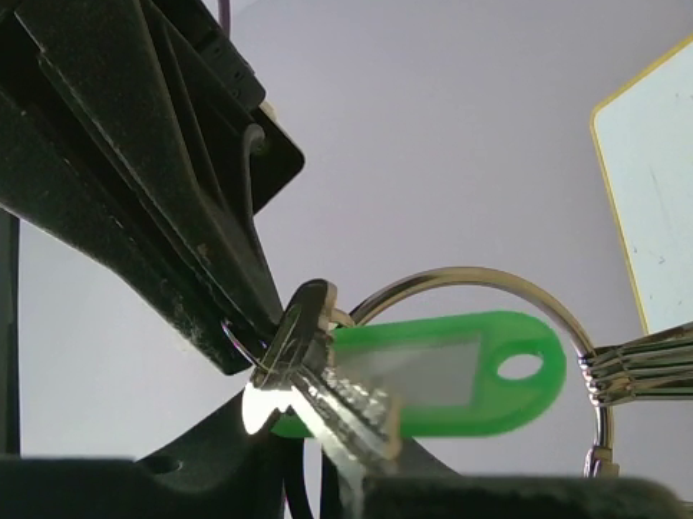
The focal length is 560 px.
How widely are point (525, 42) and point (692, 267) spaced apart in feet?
1.19

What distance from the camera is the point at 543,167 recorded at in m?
0.69

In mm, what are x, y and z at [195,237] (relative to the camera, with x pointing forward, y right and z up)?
(99, -27, 4)

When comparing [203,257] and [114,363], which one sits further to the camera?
[114,363]

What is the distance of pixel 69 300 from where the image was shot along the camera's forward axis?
102.8 centimetres

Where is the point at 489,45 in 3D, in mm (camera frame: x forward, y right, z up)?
(750, 193, 288)

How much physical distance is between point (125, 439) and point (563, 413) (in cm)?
68.8

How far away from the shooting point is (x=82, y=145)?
0.347ft

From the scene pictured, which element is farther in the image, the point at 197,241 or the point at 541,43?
the point at 541,43

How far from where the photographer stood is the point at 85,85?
0.338 ft

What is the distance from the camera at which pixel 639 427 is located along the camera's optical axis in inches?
24.00

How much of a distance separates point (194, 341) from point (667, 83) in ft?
1.89

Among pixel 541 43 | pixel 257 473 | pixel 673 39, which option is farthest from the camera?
pixel 541 43

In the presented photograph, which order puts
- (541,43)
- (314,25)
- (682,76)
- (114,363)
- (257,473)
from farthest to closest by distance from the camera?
(114,363), (314,25), (541,43), (682,76), (257,473)

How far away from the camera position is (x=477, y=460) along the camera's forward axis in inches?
26.59

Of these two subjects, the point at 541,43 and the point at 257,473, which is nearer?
the point at 257,473

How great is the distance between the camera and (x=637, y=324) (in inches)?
24.63

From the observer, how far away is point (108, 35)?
0.10m

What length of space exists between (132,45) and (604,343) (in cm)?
64.4

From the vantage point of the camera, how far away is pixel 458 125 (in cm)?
75.2

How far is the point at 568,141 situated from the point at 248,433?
0.69 meters

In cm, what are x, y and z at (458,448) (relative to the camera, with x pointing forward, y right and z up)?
(68.9, 13.9, -23.4)

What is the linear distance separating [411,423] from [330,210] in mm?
745
